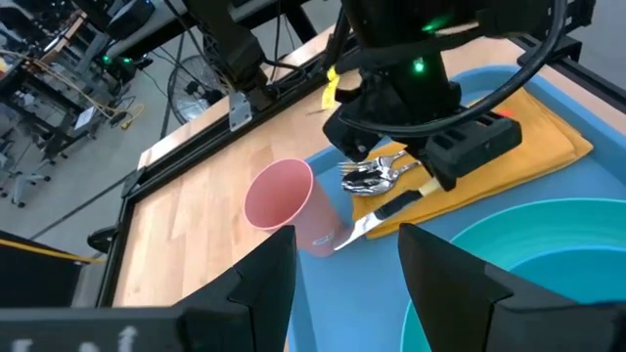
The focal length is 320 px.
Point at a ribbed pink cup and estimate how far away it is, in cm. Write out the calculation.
Pixel: (288, 200)
Opposite edges: (253, 182), (343, 224)
Span in pixels = √((343 − 253)² + (224 − 182)²) = 99 px
Physical span ≈ 11.0 cm
Depth = focal length × physical span / span in pixels = 320 × 11.0 / 99 = 35.6 cm
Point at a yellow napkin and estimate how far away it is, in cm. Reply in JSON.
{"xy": [553, 146], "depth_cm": 29.8}
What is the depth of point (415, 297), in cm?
9.3
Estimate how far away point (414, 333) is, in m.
0.270
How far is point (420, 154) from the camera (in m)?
0.262
